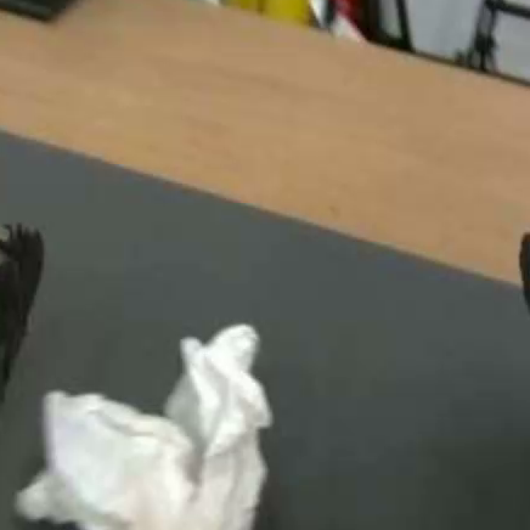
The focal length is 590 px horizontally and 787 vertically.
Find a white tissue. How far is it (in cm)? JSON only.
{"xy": [165, 486], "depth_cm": 17.7}
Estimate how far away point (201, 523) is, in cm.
18.0
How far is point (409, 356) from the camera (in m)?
0.27
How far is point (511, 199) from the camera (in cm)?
37.5
